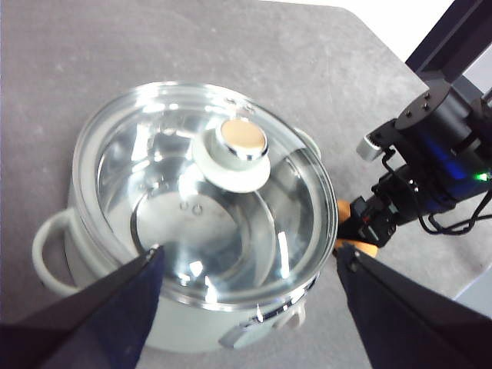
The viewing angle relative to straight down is 43 degrees.
